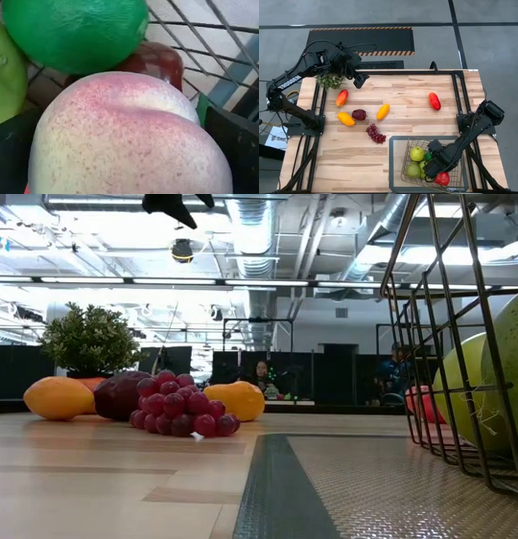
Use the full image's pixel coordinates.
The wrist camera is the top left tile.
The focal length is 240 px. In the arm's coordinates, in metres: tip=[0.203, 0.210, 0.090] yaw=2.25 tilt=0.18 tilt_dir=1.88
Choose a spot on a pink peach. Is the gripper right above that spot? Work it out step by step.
Pink peach: at (129, 145)
Where the gripper would land: (93, 47)
Error right in the picture ≈ -0.009 m, ignoring height (the point only appears right of the landing spot because of the viewpoint)
Error up in the picture ≈ 0.015 m, ignoring height (the point only appears below the landing spot because of the viewpoint)
Picture right, in the arm's axes = (cos(yaw), sin(yaw)) = (cos(2.25), sin(2.25)) = (-0.628, 0.778)
Picture up, in the arm's axes = (-sin(yaw), cos(yaw)) = (-0.778, -0.628)
Move = error right × picture right + error up × picture up = -0.009 × (-0.628, 0.778) + 0.015 × (-0.778, -0.628) = (-0.006, -0.016) m
New position = tip + move = (0.203, 0.210) + (-0.006, -0.016) = (0.197, 0.194) m
Length of the move = √((-0.006)² + (-0.016)²) = 0.017 m
Lined up (within 0.02 m)? 0.017 < 0.02, so yes
